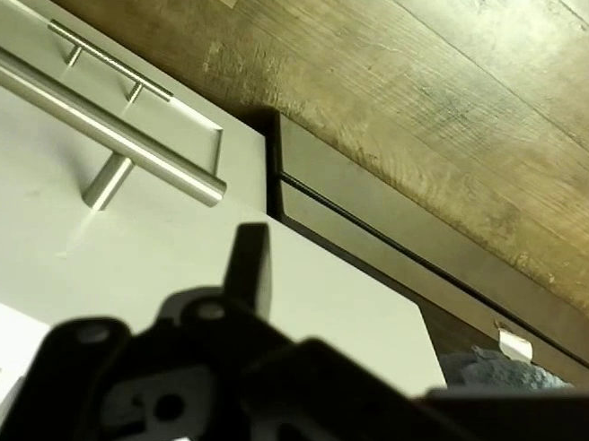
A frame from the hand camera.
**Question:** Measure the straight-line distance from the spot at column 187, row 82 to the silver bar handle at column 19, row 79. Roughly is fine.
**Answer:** about 84cm

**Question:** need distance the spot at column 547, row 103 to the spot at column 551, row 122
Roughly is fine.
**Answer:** about 4cm

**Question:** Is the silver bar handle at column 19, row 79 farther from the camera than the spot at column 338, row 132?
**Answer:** no

